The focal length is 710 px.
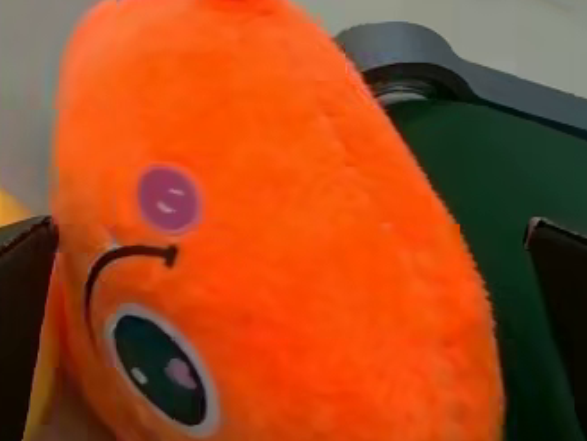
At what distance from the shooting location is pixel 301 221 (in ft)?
0.298

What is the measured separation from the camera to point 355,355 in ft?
0.286

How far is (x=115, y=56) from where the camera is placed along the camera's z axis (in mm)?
102

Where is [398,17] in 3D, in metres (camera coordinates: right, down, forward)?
(0.047, -0.092, 0.319)

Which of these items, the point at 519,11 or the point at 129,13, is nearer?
the point at 129,13

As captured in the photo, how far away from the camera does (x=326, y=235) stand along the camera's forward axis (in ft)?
0.295

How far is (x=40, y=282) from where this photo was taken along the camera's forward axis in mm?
98

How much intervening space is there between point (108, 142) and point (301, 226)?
0.108ft

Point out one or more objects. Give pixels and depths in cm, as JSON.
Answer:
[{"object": "toy", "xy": [265, 321], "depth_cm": 9.0}]

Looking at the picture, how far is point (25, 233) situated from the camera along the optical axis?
0.309 ft

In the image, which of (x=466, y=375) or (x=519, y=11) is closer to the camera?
(x=466, y=375)

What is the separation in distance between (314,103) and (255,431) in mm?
44

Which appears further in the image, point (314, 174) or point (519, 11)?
point (519, 11)

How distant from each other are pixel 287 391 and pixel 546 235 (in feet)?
0.146

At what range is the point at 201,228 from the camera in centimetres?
9.5

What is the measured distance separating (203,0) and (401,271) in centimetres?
4.8

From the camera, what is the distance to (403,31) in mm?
164

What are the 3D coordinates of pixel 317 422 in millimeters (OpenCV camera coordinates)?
(3, 24, 87)
